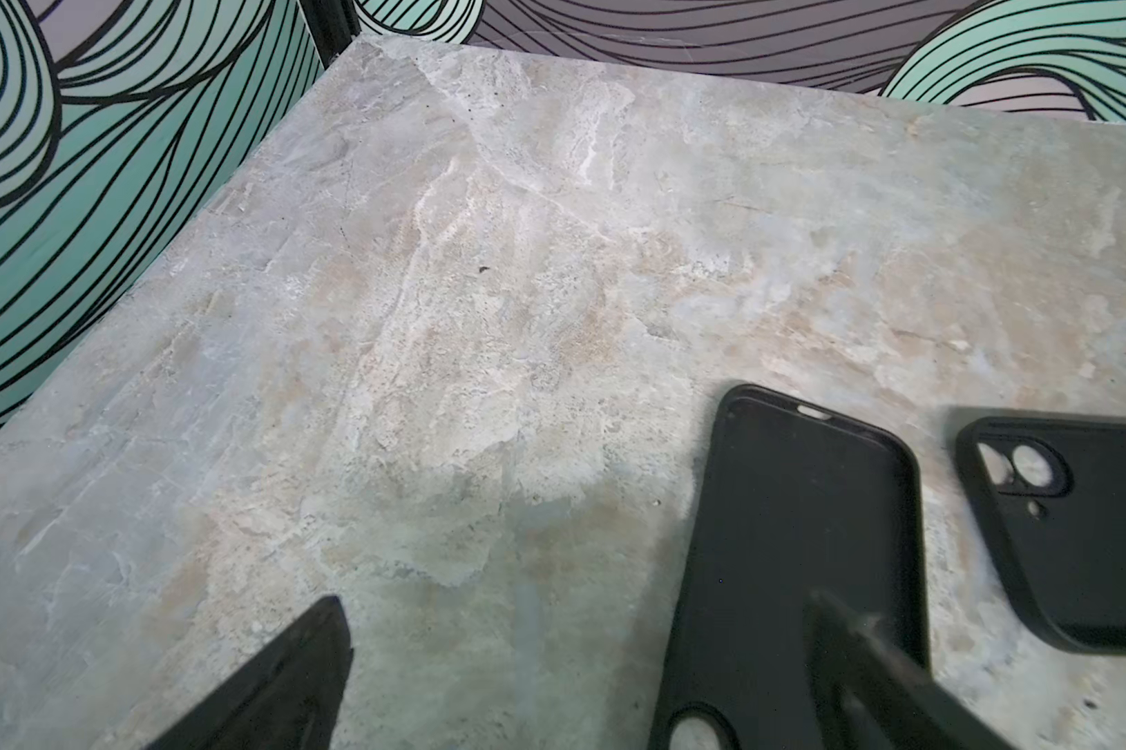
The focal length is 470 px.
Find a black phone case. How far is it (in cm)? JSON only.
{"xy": [809, 518], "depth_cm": 16.8}
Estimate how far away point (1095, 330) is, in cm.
22.4
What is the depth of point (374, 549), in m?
0.162
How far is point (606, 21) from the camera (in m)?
0.366
